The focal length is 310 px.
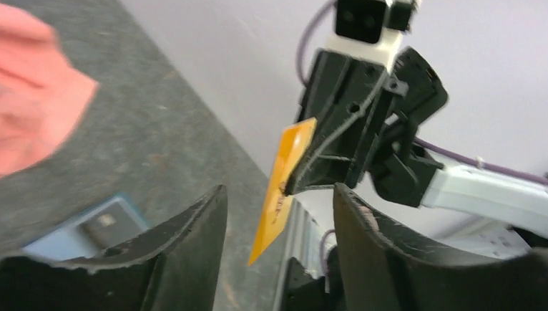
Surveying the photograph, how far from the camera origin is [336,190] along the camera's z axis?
0.135 metres

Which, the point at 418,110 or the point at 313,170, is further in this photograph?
the point at 418,110

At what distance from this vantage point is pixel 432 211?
2.339 feet

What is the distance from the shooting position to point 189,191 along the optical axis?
1.466 feet

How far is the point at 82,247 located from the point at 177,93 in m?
0.371

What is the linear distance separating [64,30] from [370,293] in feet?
1.685

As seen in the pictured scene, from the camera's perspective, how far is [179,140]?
19.67 inches

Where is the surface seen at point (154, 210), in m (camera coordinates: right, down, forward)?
(-0.142, 0.065, 0.373)

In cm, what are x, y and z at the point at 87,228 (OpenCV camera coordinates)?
(-17.0, 6.6, 28.6)

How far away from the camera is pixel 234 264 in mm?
431

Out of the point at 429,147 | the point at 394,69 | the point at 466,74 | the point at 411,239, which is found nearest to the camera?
the point at 411,239

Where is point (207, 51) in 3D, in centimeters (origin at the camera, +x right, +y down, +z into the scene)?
(-13.9, -21.7, 64.5)

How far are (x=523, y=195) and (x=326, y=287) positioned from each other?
0.271 m

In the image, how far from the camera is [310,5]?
58.5 centimetres

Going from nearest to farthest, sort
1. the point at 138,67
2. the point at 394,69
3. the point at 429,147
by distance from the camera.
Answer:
1. the point at 394,69
2. the point at 429,147
3. the point at 138,67

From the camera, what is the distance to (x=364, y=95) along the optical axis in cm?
22.6

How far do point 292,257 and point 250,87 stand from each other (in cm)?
35.4

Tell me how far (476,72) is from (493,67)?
30 mm

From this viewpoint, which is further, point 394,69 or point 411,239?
point 394,69

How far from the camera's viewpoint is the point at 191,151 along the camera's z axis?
1.677 ft

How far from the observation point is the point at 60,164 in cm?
31.0

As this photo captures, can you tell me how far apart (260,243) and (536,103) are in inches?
25.98

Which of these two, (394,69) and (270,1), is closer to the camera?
(394,69)
